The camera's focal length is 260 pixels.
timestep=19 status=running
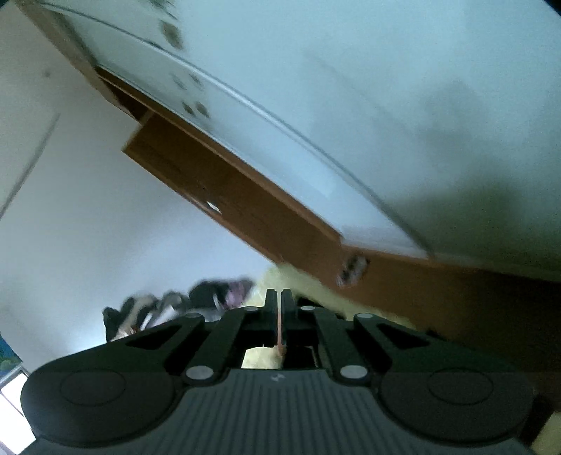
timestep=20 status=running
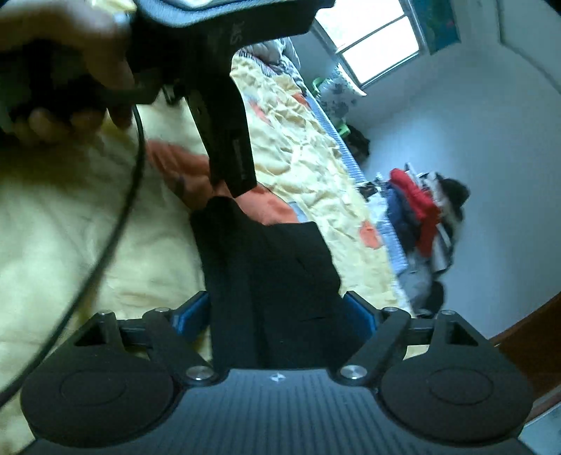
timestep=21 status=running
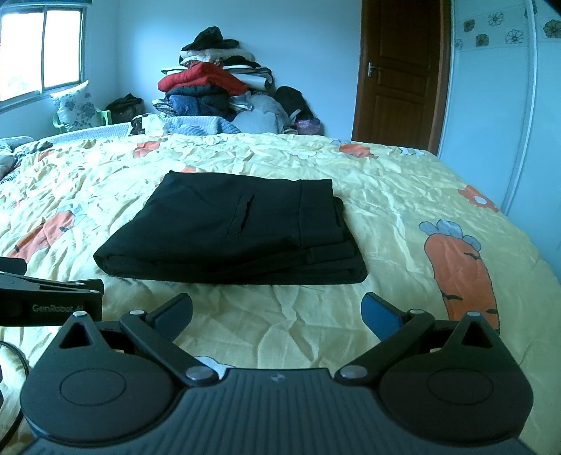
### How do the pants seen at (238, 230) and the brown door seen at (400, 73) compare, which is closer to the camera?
The pants.

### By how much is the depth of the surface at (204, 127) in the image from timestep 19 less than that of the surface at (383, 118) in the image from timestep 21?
34.6 in.

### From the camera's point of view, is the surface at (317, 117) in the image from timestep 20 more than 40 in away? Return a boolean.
True

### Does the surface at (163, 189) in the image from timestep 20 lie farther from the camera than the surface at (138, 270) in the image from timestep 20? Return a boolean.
True

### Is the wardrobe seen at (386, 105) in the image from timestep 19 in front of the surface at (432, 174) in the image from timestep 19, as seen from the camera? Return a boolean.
True

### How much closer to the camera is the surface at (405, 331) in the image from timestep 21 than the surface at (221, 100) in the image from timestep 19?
27.9 in.

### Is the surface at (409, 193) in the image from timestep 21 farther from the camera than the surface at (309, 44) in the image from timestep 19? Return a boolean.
True

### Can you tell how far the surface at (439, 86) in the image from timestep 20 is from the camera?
90.6 in.

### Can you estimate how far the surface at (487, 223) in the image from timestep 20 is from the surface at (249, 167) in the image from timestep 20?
103.4 in.

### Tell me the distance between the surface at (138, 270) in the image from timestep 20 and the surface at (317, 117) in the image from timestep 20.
53.5 in.

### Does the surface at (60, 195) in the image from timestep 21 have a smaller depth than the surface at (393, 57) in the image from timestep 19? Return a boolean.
False

